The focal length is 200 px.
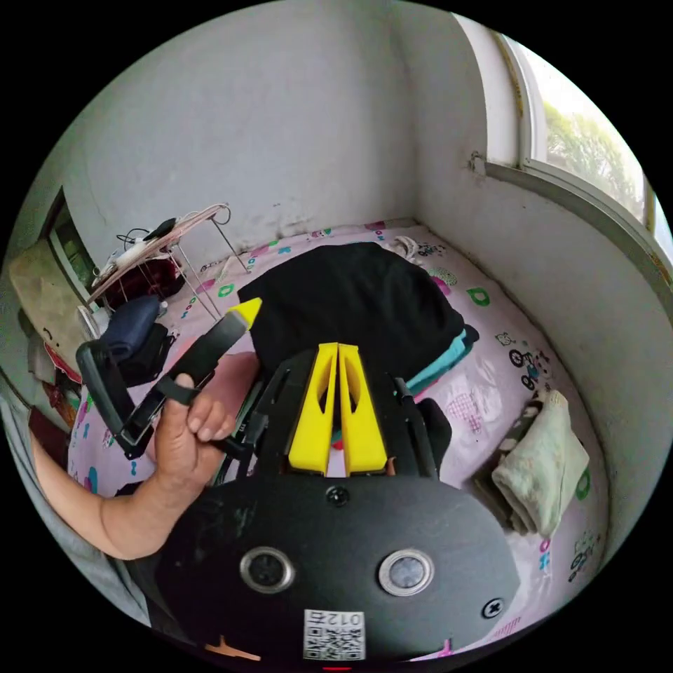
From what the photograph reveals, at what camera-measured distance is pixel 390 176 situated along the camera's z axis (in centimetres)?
100.4

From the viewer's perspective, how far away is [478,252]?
0.784 metres

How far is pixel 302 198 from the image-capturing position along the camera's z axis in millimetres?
1081

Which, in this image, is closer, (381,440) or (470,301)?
(381,440)

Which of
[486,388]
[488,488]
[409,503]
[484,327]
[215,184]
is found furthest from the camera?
[215,184]

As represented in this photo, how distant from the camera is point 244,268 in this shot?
1124mm

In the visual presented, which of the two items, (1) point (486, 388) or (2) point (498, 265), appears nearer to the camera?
(1) point (486, 388)

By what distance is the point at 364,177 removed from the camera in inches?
39.56

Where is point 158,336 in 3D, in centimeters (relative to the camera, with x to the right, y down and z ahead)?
(-78.9, -3.6, 67.6)

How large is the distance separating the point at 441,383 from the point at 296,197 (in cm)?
132.0

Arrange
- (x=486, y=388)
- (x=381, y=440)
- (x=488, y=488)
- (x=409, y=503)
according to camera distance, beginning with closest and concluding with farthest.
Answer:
1. (x=409, y=503)
2. (x=381, y=440)
3. (x=488, y=488)
4. (x=486, y=388)

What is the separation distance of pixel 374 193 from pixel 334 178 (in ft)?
0.968

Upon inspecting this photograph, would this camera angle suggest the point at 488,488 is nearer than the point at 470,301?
Yes

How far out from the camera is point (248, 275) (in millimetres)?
1049

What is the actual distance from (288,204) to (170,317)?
103.3 cm

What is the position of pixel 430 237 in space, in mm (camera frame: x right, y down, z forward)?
(619, -690, 1080)

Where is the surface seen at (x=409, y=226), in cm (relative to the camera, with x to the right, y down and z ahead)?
(53.3, -84.8, 121.6)

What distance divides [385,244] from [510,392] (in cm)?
89.6

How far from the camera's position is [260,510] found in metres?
0.040

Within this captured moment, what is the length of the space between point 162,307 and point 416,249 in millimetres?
1511

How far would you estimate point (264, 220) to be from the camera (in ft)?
3.775

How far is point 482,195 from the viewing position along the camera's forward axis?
23.19 inches

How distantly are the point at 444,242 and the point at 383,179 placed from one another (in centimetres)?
58.4
